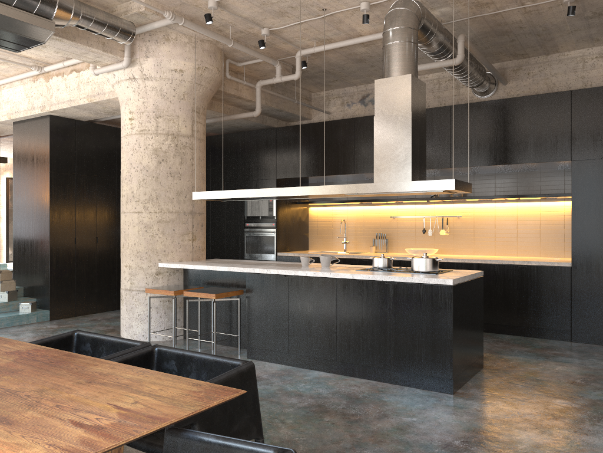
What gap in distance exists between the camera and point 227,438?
5.39ft

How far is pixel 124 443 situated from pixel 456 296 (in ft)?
11.1

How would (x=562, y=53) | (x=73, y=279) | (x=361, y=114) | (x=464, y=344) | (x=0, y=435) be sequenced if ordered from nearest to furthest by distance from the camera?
(x=0, y=435) < (x=464, y=344) < (x=562, y=53) < (x=73, y=279) < (x=361, y=114)

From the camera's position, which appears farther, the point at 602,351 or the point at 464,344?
the point at 602,351

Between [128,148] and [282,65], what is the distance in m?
2.59

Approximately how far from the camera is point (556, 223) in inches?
286

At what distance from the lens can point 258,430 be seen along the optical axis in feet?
8.28

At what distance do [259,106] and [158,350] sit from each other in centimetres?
505

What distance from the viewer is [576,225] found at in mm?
6234

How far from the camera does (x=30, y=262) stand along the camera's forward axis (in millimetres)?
7914

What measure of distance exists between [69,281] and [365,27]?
5.61m

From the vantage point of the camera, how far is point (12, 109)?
26.1 feet

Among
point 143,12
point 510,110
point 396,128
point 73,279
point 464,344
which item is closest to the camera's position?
point 464,344

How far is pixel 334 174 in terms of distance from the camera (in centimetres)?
805

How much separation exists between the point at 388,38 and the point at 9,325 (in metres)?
6.17

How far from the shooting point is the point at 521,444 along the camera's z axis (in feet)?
10.9

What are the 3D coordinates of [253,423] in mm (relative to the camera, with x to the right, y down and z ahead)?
(-229, 937, 2492)

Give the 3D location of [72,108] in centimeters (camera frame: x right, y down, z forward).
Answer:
(-317, -164, 724)

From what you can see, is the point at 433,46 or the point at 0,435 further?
the point at 433,46

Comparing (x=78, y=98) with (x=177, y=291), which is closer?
(x=177, y=291)

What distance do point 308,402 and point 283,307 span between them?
126cm

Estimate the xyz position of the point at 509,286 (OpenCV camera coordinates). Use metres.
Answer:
(2.64, 0.77, 6.65)

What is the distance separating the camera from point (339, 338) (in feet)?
15.9
